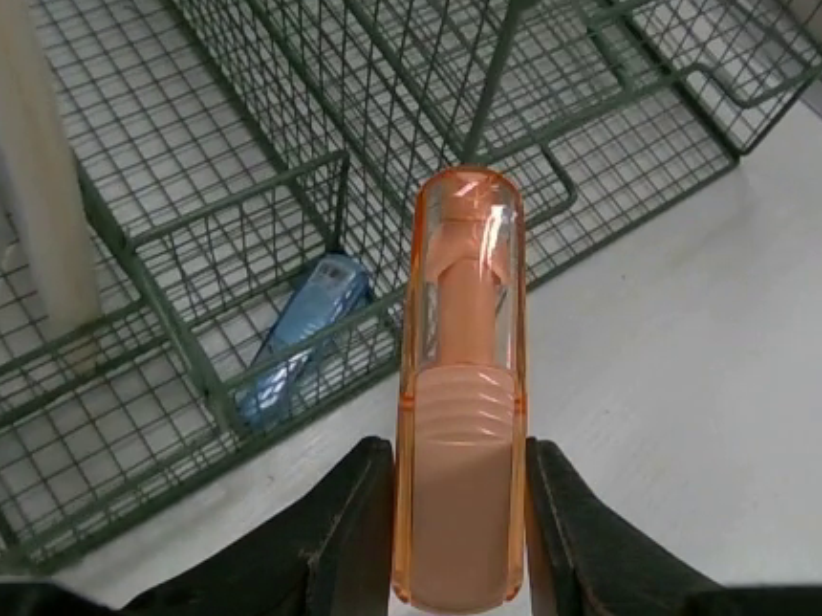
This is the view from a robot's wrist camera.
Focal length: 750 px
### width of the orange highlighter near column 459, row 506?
The span of the orange highlighter near column 459, row 506 from edge to edge is 2.3 centimetres.

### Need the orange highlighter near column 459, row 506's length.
The longest side of the orange highlighter near column 459, row 506 is approximately 8.2 centimetres.

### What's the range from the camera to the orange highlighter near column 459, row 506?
The camera sees the orange highlighter near column 459, row 506 at a depth of 13.2 centimetres.

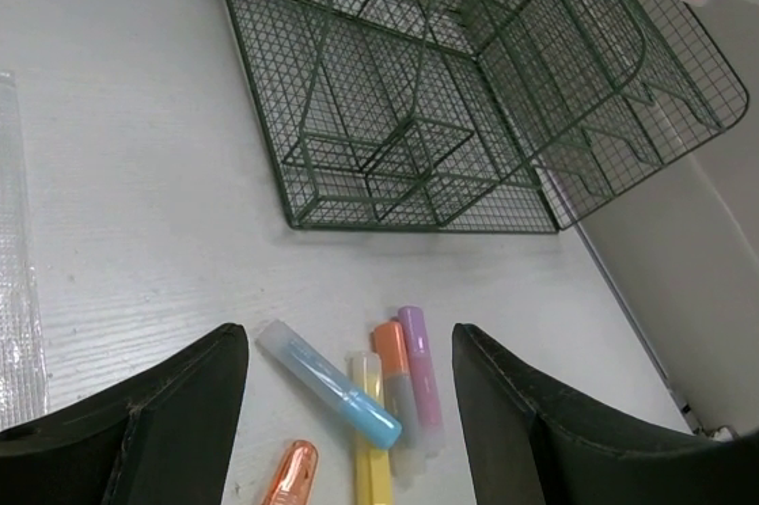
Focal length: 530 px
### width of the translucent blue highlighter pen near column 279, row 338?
The span of the translucent blue highlighter pen near column 279, row 338 from edge to edge is 2.3 centimetres.

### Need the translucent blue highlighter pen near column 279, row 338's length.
The longest side of the translucent blue highlighter pen near column 279, row 338 is approximately 11.7 centimetres.

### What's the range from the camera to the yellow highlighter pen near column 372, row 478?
The camera sees the yellow highlighter pen near column 372, row 478 at a depth of 35.7 centimetres.

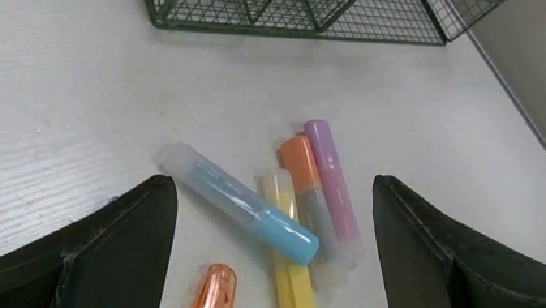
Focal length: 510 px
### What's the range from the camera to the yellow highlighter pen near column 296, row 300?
The camera sees the yellow highlighter pen near column 296, row 300 at a depth of 33.2 centimetres.

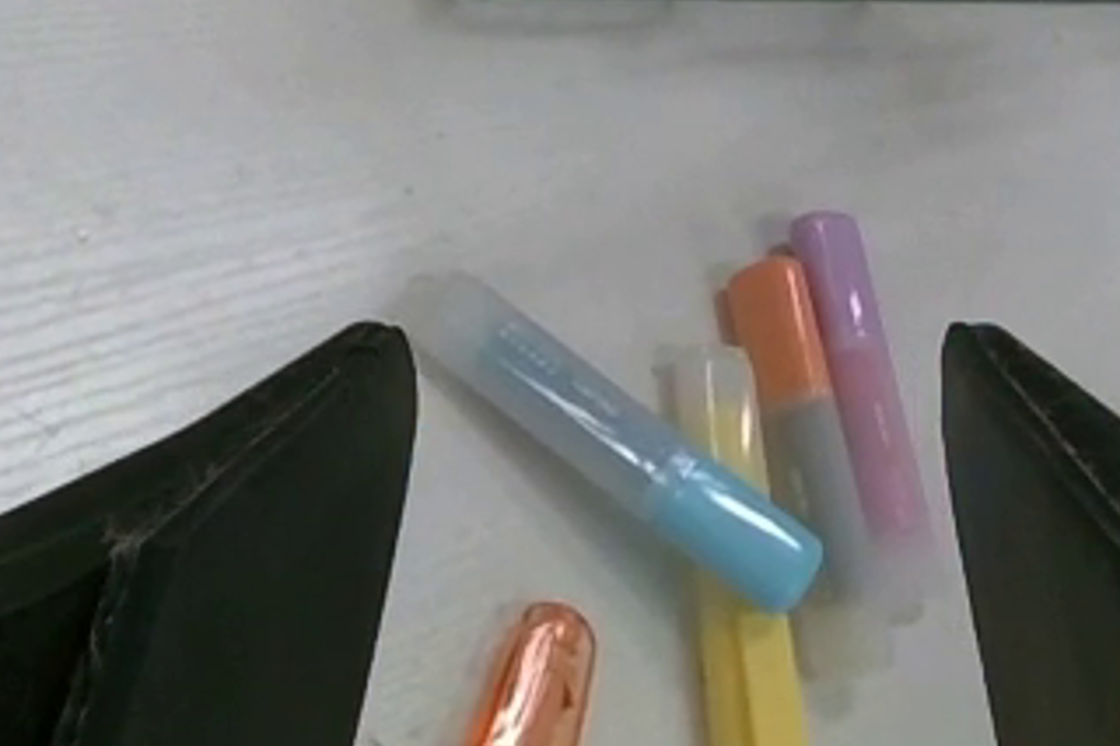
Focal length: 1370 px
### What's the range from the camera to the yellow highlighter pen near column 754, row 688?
The camera sees the yellow highlighter pen near column 754, row 688 at a depth of 33.3 centimetres.

